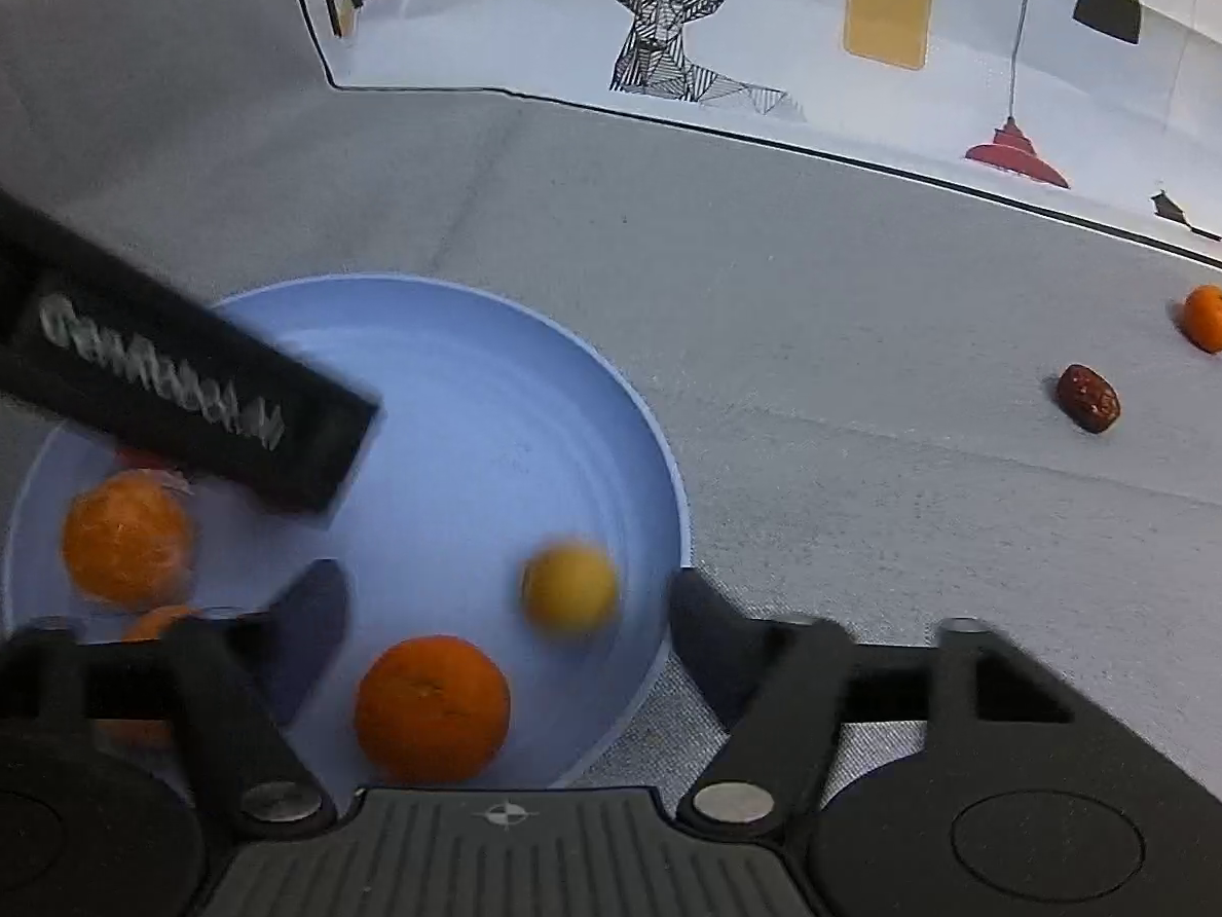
- Any idea how wide the small yellow fruit at (568, 586) is?
(a) 3 centimeters
(b) 21 centimeters
(c) 5 centimeters
(d) 11 centimeters
- (a)
- Depth-wise, which is further back, the small yellow fruit at (568, 586) or the shallow pale-blue round plate at (476, 368)?
(a) the small yellow fruit
(b) the shallow pale-blue round plate
- (b)
- Tell which is farther away: the wrinkled dark-red date at (1087, 399) or the large orange mandarin at (432, 709).
(a) the large orange mandarin
(b) the wrinkled dark-red date
- (b)
